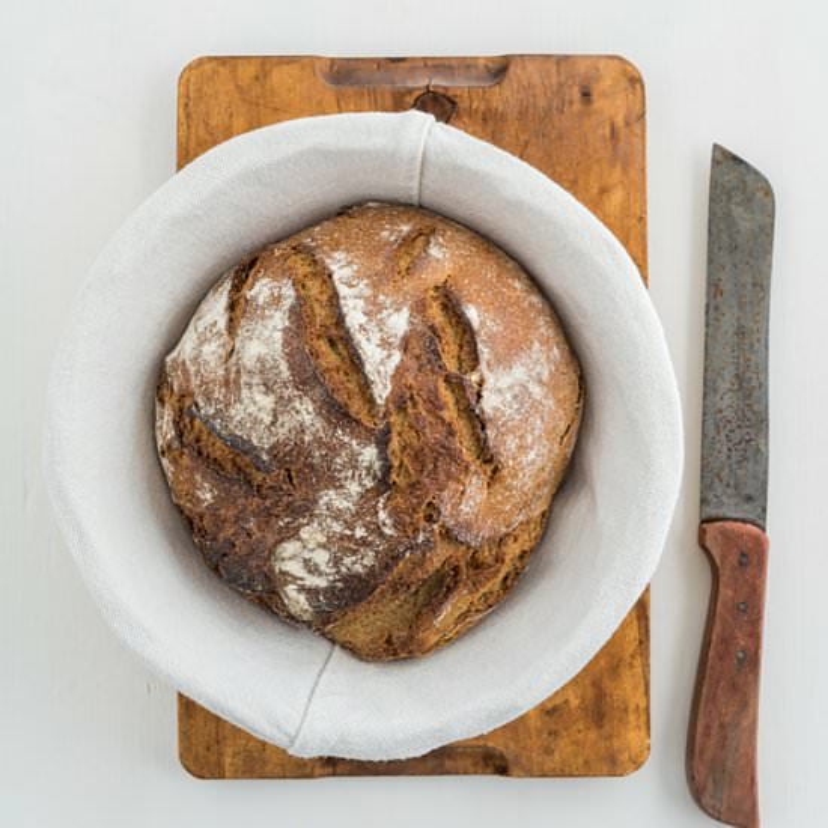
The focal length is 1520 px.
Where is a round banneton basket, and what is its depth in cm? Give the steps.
Location: (158, 541)
Opposite edges: (154, 197), (560, 685)
Span in the image = sqrt((560 - 154)^2 + (685 - 197)^2) = 635 px
Real span: about 26.6 cm
Depth = focal length * real span / span in the image = 1520 * 26.6 / 635 = 63.7 cm
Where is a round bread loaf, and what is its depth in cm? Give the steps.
Location: (372, 425)
Opposite edges: (340, 642), (404, 208)
Span in the image = sqrt((404 - 340)^2 + (642 - 208)^2) = 439 px
Real span: about 17.9 cm
Depth = focal length * real span / span in the image = 1520 * 17.9 / 439 = 62.0 cm
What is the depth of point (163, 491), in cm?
67.0
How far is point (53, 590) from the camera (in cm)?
75.9
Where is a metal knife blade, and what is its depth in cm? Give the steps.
Location: (735, 340)
Opposite edges: (732, 518), (738, 157)
Span in the image = sqrt((738 - 732)^2 + (518 - 157)^2) = 361 px
Real span: about 17.2 cm
Depth = focal length * real span / span in the image = 1520 * 17.2 / 361 = 72.4 cm
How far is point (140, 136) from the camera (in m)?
0.740
